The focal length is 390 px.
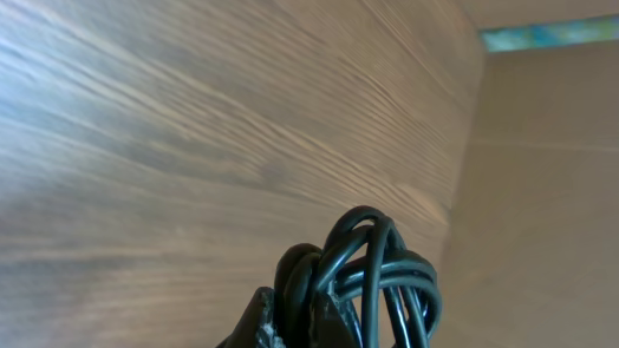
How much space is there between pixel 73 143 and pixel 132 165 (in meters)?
0.049

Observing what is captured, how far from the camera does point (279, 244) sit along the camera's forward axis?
0.464 metres

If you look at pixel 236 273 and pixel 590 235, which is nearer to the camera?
pixel 236 273

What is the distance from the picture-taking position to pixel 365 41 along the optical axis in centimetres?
53.9

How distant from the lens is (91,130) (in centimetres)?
29.9

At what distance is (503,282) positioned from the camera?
728mm

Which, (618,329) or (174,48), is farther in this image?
(618,329)

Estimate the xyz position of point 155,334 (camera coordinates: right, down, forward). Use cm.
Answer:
(-14.6, 15.2, 35.7)

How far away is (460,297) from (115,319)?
657 mm

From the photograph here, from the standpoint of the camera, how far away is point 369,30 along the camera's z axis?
54.2 cm

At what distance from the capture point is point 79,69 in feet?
0.943

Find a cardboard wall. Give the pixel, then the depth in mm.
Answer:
(560, 198), 703 mm

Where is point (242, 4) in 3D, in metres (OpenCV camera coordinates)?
(-0.068, -0.172, 0.387)

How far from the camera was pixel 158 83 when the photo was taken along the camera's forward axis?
333 millimetres

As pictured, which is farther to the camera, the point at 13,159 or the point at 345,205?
the point at 345,205

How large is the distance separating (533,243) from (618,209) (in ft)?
0.462

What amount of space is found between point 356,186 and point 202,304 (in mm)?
272

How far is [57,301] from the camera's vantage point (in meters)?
0.294
